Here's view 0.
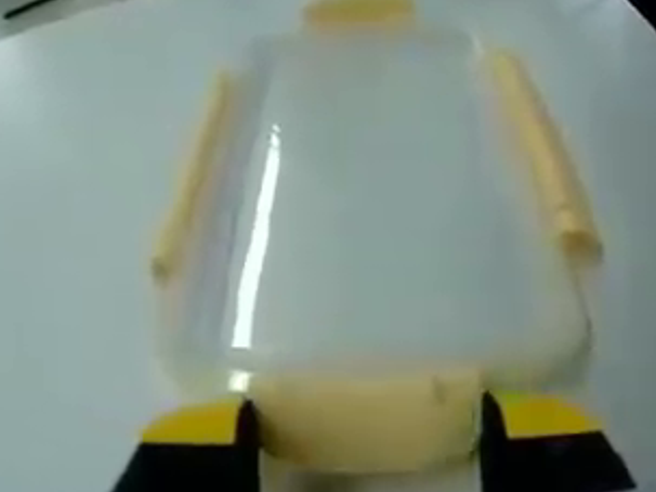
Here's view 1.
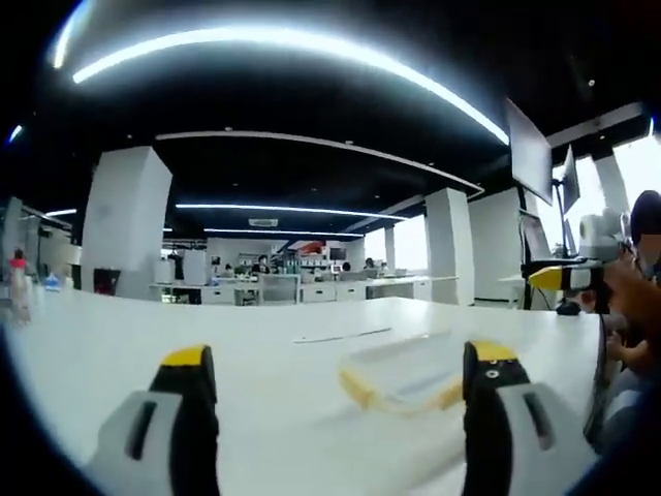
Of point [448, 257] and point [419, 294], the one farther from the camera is point [448, 257].
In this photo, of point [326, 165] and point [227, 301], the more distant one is point [326, 165].
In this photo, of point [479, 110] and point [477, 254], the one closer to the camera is point [479, 110].
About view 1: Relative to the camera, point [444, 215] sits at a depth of 393 cm.
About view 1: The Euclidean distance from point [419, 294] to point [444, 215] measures 195 cm.
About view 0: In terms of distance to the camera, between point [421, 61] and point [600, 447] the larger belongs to point [421, 61].
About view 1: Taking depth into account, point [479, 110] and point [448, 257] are 283 cm apart.
